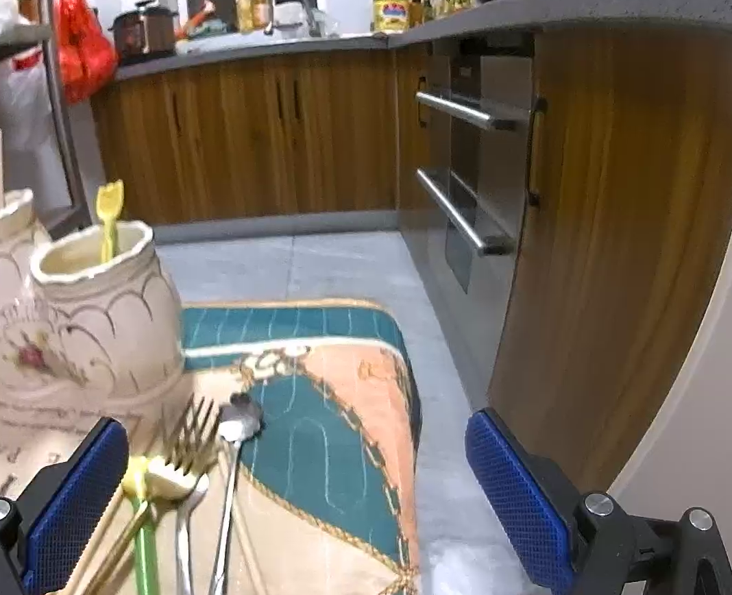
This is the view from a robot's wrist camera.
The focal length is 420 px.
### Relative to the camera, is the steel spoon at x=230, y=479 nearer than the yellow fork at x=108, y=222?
yes

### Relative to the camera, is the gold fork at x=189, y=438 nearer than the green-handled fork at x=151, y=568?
no

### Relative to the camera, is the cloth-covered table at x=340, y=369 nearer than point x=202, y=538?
no

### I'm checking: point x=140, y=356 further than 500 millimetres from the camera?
no

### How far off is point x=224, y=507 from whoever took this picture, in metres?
0.175

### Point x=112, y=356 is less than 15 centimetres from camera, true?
no

